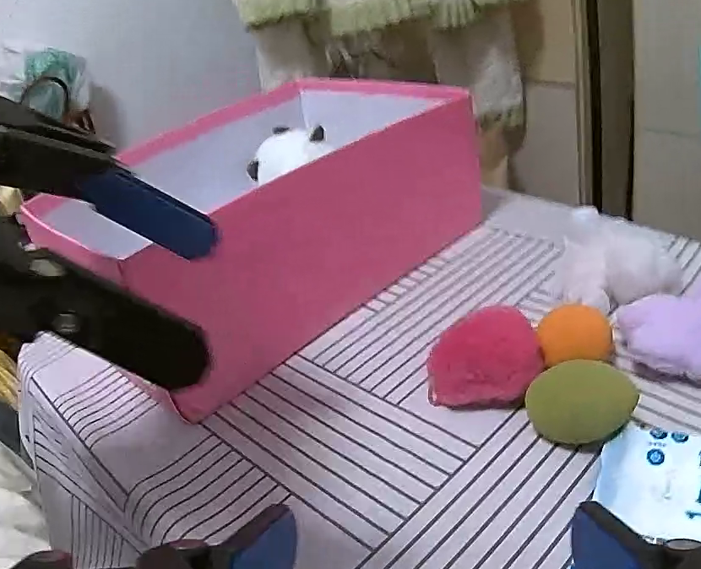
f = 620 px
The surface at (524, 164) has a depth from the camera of 1.4 m.
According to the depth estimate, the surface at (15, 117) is 0.2 m from the camera.
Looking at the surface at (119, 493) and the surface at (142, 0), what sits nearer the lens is the surface at (119, 493).
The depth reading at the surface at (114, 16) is 1.4 m.
